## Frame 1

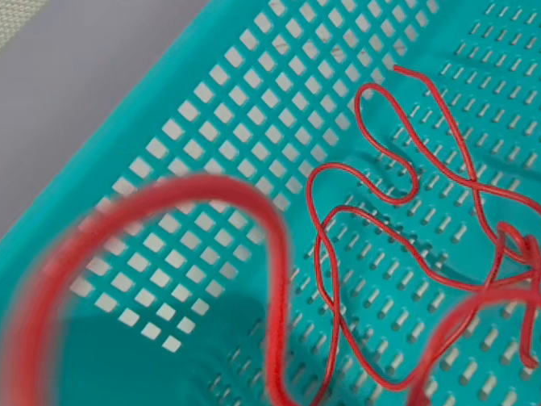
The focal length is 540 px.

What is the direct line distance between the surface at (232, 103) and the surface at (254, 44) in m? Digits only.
0.043
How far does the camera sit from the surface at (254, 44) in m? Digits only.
0.280
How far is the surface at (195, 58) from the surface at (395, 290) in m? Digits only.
0.133
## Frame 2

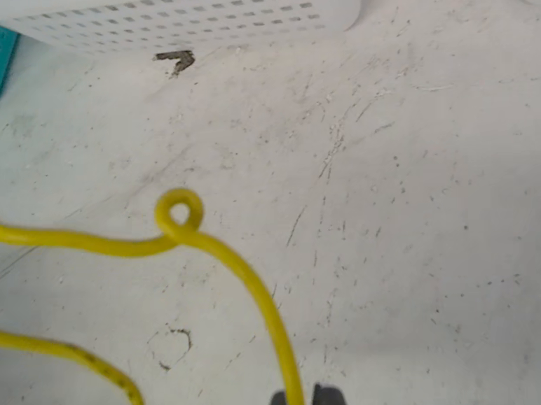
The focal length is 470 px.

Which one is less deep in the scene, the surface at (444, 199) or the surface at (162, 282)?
surface at (444, 199)
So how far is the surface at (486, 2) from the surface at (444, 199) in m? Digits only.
0.109
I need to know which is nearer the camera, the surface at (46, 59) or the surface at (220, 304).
surface at (220, 304)
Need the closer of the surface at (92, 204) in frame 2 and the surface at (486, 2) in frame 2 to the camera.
surface at (486, 2) in frame 2
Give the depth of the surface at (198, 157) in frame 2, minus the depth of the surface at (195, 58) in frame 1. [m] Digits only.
0.038
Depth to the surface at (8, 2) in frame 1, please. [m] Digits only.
0.254
